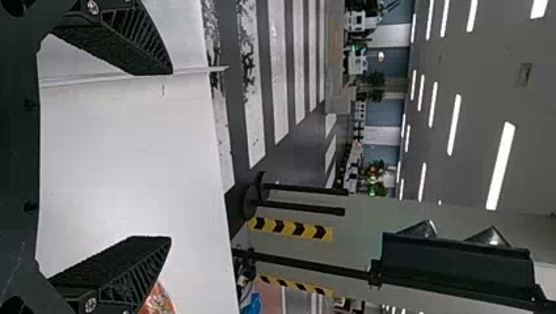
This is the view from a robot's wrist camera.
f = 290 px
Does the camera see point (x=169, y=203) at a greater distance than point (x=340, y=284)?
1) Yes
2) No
2
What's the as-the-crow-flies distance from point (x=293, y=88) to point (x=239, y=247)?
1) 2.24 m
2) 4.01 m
1
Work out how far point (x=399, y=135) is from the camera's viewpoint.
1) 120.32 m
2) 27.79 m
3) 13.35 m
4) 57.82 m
3
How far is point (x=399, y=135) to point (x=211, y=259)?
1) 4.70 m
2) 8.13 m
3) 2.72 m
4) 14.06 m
4
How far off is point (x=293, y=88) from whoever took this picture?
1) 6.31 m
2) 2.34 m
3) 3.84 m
3
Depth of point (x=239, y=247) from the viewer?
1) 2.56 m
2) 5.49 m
1
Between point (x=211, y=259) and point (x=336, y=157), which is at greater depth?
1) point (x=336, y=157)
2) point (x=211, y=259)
1
